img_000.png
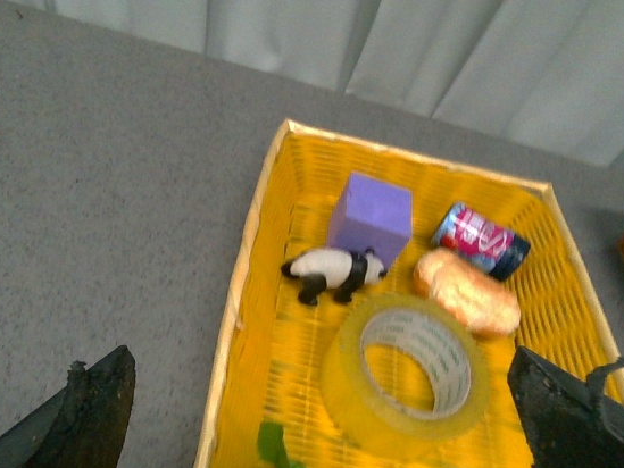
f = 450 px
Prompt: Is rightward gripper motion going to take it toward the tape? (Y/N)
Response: Y

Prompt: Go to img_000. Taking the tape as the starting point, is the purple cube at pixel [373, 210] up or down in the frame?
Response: up

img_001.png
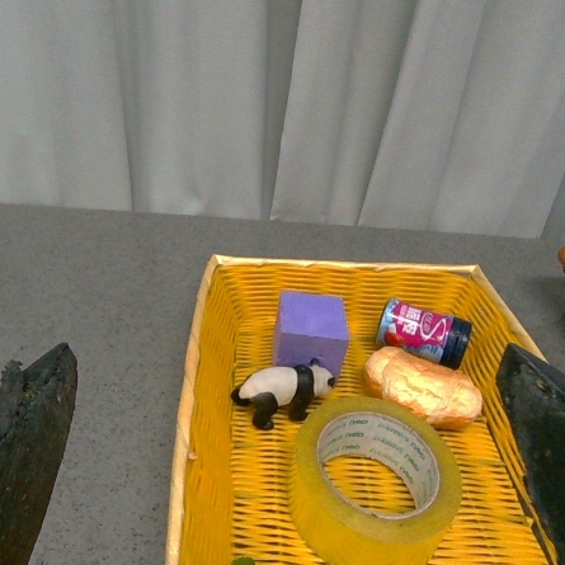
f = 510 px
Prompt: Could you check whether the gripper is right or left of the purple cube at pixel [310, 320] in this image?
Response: left

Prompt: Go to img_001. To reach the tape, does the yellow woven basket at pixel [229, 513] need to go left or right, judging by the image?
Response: right

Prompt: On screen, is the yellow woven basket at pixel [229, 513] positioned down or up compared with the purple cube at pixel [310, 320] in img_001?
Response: down

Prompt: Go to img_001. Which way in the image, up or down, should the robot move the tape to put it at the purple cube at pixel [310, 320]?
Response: up

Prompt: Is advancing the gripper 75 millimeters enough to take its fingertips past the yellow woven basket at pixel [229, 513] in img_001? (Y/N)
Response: N

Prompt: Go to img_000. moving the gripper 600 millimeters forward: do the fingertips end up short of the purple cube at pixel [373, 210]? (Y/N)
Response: N

